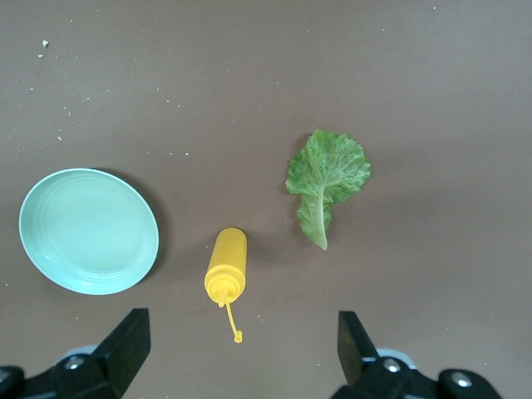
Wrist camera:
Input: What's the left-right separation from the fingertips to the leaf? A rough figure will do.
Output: Right by 4 inches.
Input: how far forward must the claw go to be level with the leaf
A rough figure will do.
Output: 12 inches.
